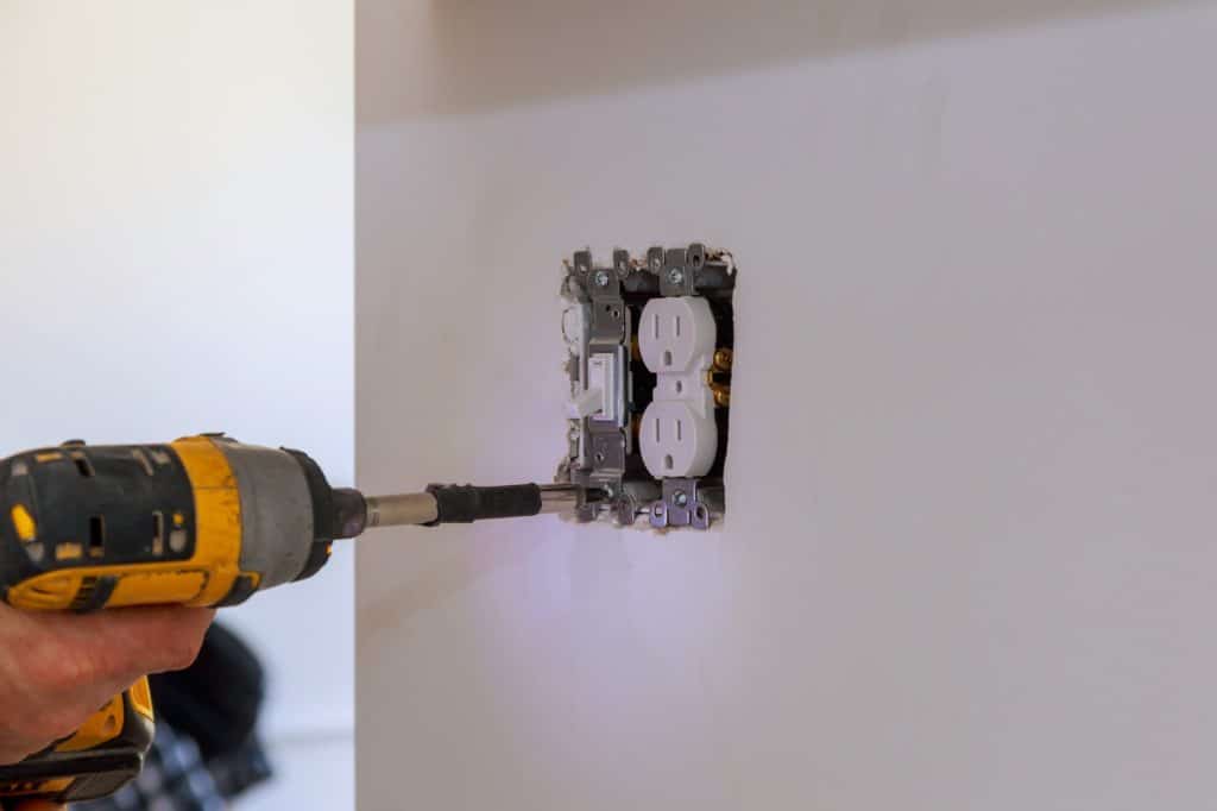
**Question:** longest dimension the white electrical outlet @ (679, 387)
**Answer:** 6.7 centimeters

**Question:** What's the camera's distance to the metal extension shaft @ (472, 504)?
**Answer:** 67.0 centimeters

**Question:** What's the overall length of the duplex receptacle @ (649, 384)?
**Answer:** 10.7 centimeters

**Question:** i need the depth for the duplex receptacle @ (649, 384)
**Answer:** 73.1 centimeters

